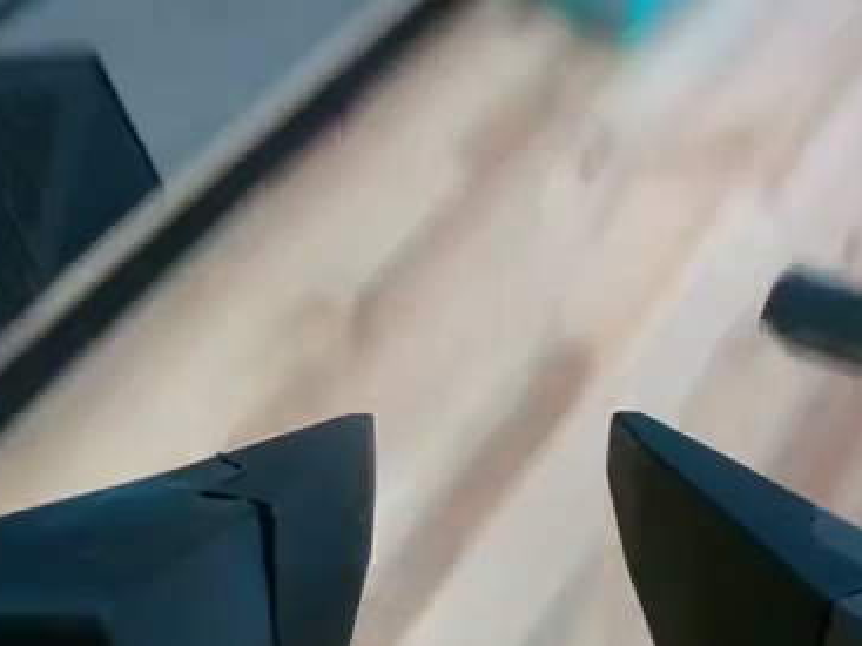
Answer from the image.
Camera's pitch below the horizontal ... 63 deg
